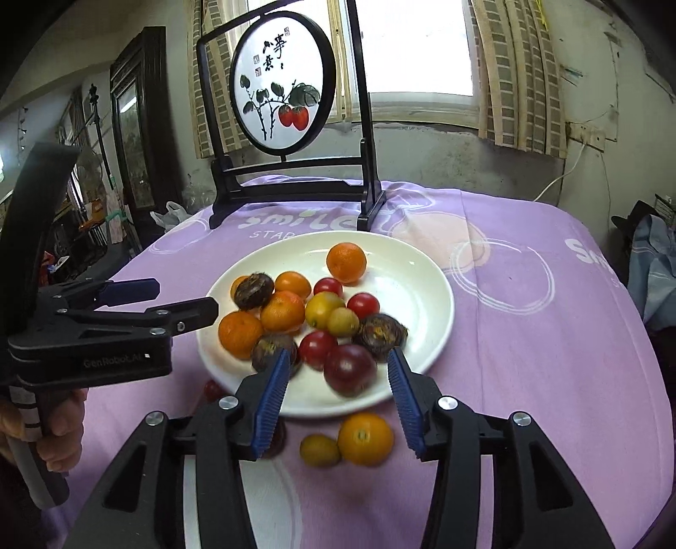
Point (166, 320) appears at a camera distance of 11.0 cm.
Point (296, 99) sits 34.8 cm from the camera.
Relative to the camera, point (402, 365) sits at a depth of 10.2 cm.
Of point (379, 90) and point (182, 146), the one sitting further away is point (182, 146).
